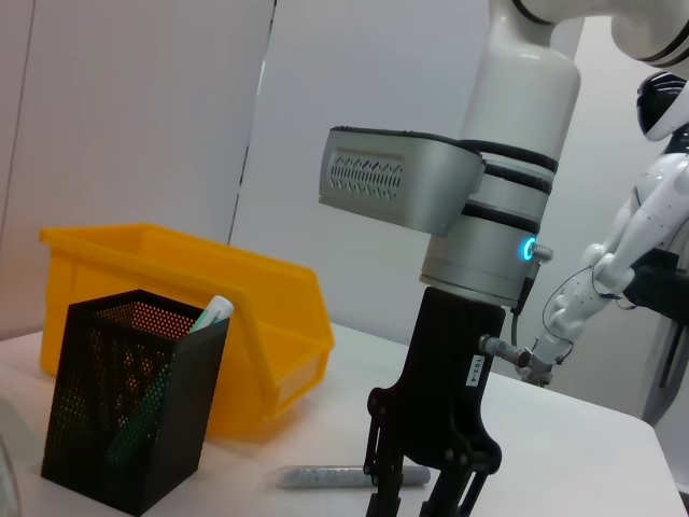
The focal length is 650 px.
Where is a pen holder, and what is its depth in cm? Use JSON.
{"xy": [129, 414], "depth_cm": 37.8}
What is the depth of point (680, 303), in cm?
189.6
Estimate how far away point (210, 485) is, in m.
0.435
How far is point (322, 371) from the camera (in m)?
0.583
